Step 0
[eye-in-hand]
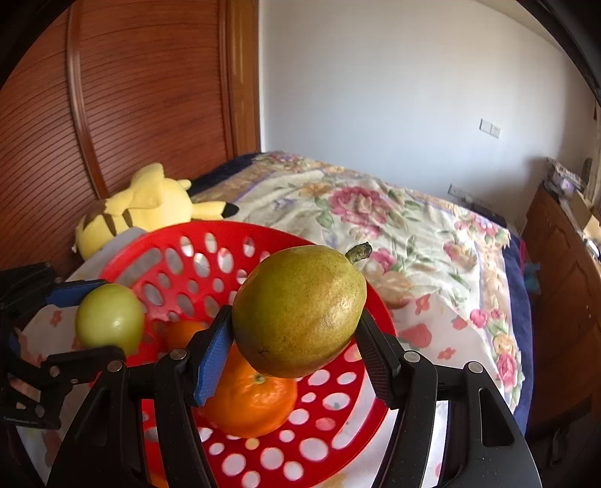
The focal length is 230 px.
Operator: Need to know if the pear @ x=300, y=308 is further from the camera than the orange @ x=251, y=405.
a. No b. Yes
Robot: a.
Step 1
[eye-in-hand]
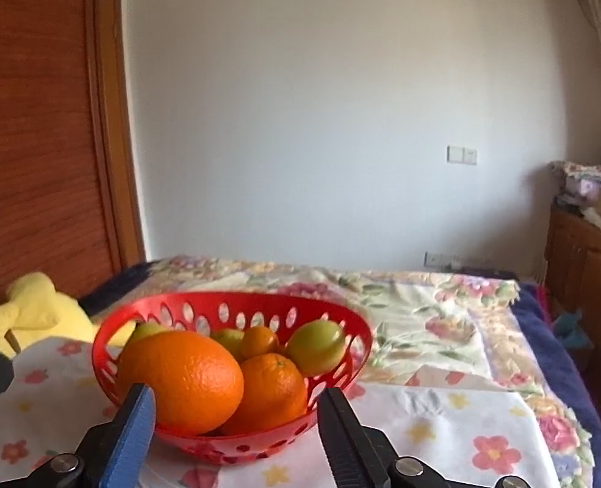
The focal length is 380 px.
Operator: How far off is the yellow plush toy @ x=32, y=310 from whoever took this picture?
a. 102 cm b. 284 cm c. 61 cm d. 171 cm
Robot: c.
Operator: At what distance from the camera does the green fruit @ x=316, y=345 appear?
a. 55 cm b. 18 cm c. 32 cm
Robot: c.
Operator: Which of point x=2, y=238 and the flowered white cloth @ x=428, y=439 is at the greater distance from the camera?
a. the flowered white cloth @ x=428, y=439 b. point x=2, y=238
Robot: b.
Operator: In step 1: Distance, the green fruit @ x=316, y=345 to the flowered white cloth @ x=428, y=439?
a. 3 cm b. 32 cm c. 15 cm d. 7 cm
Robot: c.
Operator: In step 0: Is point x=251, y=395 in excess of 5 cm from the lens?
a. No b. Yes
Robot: b.
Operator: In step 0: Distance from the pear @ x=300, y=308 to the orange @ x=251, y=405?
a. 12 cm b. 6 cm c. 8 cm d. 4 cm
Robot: c.
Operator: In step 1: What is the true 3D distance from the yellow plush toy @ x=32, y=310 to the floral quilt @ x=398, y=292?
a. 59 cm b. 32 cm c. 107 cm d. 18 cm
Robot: c.
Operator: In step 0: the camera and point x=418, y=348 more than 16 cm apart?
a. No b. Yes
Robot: b.
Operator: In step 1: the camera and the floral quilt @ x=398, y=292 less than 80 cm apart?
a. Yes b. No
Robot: b.
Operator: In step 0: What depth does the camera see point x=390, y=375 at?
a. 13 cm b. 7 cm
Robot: b.
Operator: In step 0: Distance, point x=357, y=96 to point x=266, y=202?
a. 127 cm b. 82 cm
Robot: a.
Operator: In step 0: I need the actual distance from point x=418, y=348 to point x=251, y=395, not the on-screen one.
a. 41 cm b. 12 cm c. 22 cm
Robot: a.
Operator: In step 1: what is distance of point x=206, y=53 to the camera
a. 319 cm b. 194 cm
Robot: b.
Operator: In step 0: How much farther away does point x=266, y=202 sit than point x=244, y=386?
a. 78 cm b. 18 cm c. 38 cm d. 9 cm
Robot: a.
